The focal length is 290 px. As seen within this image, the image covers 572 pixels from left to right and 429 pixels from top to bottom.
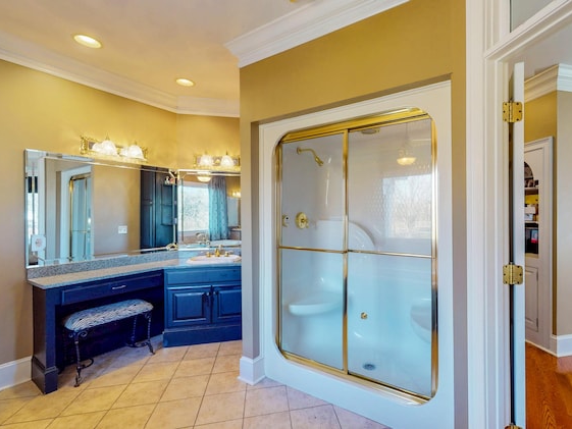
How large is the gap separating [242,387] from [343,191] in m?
1.72

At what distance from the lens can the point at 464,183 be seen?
1435 millimetres

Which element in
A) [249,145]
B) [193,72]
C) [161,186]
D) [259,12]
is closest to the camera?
[259,12]

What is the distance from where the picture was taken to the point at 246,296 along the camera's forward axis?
2306 millimetres

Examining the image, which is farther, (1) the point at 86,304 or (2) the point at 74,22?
(1) the point at 86,304

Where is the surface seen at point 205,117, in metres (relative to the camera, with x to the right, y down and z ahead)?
(-1.00, -1.19, 3.46)

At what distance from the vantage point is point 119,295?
9.01 ft

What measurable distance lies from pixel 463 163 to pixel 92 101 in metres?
3.11

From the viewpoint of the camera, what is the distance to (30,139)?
2275mm

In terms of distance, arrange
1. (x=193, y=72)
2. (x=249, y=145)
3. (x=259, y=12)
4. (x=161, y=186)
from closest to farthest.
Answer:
1. (x=259, y=12)
2. (x=249, y=145)
3. (x=193, y=72)
4. (x=161, y=186)

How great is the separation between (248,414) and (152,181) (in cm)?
244

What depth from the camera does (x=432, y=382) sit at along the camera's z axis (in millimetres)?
1692

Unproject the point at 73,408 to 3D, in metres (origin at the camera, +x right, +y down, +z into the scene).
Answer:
(-1.46, 1.33, 1.89)

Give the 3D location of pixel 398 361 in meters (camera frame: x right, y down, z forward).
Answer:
(0.83, 1.10, 2.18)

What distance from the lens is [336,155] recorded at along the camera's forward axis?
2.52 m

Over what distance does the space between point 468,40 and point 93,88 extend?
3031mm

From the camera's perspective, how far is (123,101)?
9.55 feet

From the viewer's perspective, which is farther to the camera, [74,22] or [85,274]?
[85,274]

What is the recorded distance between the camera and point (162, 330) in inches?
124

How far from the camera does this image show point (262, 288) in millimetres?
2298

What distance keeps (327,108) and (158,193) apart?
2162 millimetres

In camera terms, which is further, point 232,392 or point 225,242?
point 225,242

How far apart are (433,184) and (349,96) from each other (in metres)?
0.74
